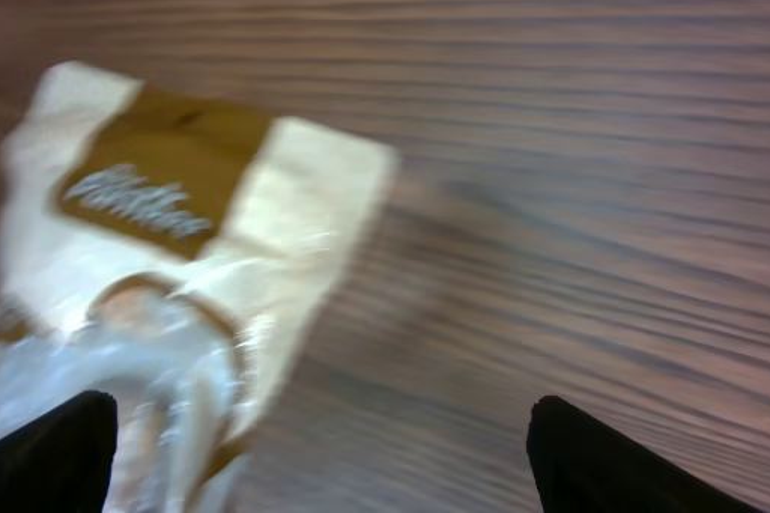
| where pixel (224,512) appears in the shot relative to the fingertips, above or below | below |
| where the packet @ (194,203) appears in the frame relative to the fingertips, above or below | above |
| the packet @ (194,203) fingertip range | 0.099 metres |
